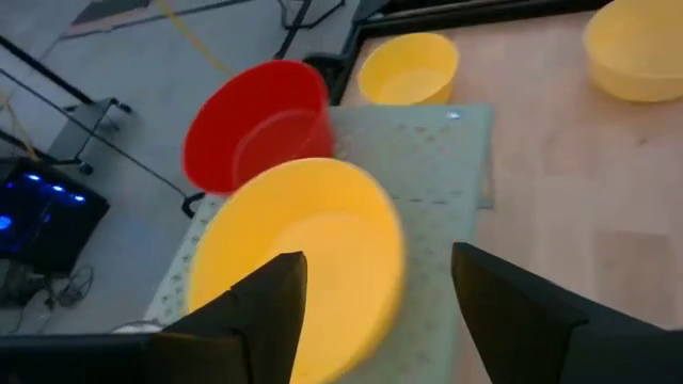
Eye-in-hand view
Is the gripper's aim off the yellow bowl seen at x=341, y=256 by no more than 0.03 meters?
No
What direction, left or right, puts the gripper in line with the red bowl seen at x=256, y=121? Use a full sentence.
Relative to the gripper, the red bowl seen at x=256, y=121 is on the left.
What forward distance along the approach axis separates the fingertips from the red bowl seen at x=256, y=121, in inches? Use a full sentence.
Along the gripper's pointing direction, the red bowl seen at x=256, y=121 lies ahead of the fingertips by 7.9 inches.
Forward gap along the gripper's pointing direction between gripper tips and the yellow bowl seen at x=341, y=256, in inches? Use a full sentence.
Projected onto the approach axis, the distance from the fingertips to the yellow bowl seen at x=341, y=256 comes to 2.9 inches.
